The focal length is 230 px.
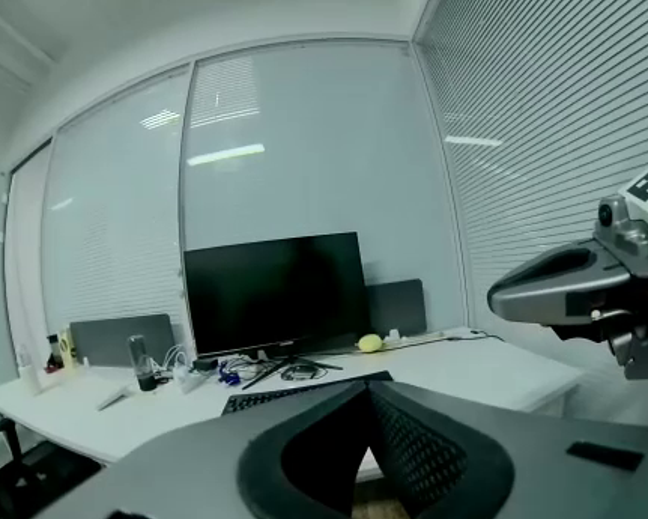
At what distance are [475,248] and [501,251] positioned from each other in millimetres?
160

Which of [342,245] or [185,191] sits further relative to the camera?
[185,191]

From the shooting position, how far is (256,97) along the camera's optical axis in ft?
3.414

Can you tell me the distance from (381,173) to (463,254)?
0.537m

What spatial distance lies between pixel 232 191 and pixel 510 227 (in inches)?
45.16

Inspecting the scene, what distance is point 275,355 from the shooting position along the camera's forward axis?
0.892 m

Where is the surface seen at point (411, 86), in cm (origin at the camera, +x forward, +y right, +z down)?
(99.2, 42.4, -94.1)

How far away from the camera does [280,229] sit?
0.993 m

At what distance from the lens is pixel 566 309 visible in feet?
0.302

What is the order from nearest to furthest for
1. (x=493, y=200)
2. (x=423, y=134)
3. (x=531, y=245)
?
(x=531, y=245) < (x=493, y=200) < (x=423, y=134)

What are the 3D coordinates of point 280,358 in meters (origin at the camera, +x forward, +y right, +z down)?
(0.874, -0.184, 0.394)

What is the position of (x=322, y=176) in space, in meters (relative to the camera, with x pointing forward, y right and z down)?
(0.992, -0.014, -0.369)

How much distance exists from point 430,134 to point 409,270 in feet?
2.282

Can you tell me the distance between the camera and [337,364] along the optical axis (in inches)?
30.15

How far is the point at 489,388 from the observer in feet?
1.343

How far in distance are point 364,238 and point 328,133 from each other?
52.9 cm

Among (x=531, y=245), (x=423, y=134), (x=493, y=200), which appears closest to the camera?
(x=531, y=245)

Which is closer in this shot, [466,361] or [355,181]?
[466,361]

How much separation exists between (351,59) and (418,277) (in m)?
1.225

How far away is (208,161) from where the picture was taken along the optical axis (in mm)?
1038

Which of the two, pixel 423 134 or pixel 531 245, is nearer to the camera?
pixel 531 245

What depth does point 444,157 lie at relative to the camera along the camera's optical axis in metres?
0.952

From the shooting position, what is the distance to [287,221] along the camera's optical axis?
992 mm
